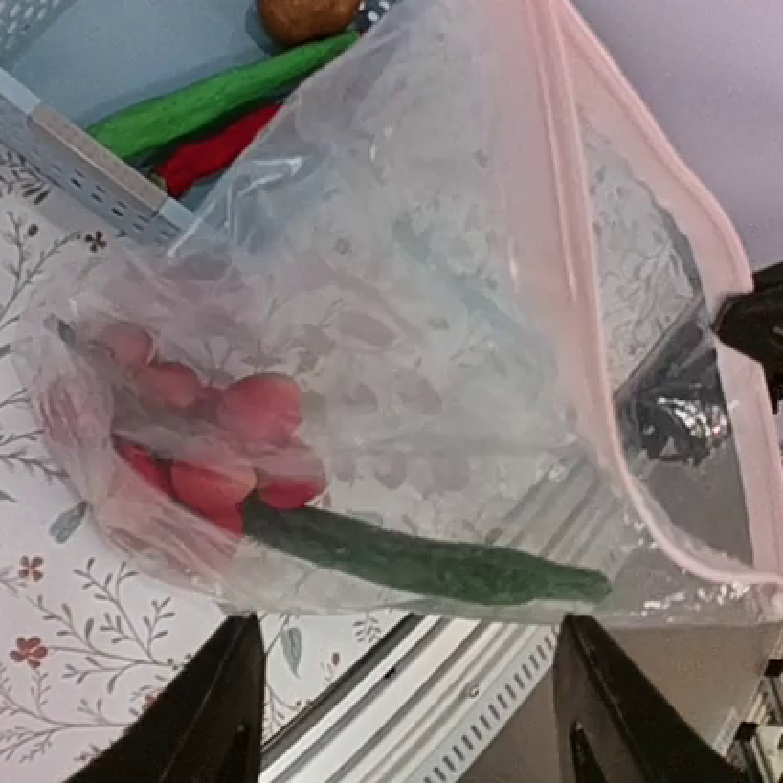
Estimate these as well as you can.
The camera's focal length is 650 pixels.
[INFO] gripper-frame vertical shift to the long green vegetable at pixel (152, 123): up: 38 millimetres
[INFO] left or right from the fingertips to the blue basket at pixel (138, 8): left
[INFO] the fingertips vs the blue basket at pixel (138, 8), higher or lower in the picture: lower
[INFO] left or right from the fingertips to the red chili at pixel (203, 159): left
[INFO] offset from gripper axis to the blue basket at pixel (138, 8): left: 186 millimetres; up: 110 millimetres
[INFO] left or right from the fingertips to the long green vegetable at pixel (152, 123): left
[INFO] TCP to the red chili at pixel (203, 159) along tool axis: 318 millimetres
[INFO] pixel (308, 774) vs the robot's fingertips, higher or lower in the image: lower
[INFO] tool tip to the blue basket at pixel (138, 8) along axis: 378 millimetres
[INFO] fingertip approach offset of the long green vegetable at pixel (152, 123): 298 millimetres
